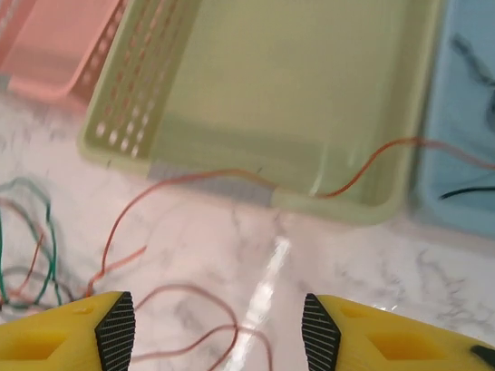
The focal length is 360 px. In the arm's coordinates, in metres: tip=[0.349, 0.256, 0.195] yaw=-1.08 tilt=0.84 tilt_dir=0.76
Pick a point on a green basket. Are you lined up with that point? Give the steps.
Green basket: pixel (274, 65)
Going straight down, the gripper lands at: (289, 305)
Offset right in the picture ~ 0.000 m
Offset up in the picture ~ 0.198 m
Picture right, in the arm's axes = (cos(yaw), sin(yaw)) = (cos(-1.08), sin(-1.08)) = (0.471, -0.882)
Picture up, in the arm's axes = (-sin(yaw), cos(yaw)) = (0.882, 0.471)
Move = offset right * picture right + offset up * picture up = 0.000 * (0.471, -0.882) + 0.198 * (0.882, 0.471) = (0.175, 0.093) m
Goal = tip + move = (0.349, 0.256) + (0.175, 0.093) = (0.524, 0.349) m
Length of the move = sqrt(0.175**2 + 0.093**2) = 0.198 m
Lined up (within 0.02 m)? 0.198 >= 0.02, so no
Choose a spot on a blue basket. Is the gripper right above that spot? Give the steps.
Blue basket: pixel (455, 121)
Going straight down, the gripper lands at: (289, 305)
Offset right in the picture ~ 0.128 m
Offset up in the picture ~ 0.127 m
Picture right, in the arm's axes = (cos(yaw), sin(yaw)) = (cos(-1.08), sin(-1.08)) = (0.471, -0.882)
Picture up, in the arm's axes = (-sin(yaw), cos(yaw)) = (0.882, 0.471)
Move = offset right * picture right + offset up * picture up = 0.128 * (0.471, -0.882) + 0.127 * (0.882, 0.471) = (0.172, -0.053) m
Goal = tip + move = (0.349, 0.256) + (0.172, -0.053) = (0.521, 0.203) m
Length of the move = sqrt(0.172**2 + (-0.053)**2) = 0.180 m
Lined up (within 0.02 m)? 0.180 >= 0.02, so no
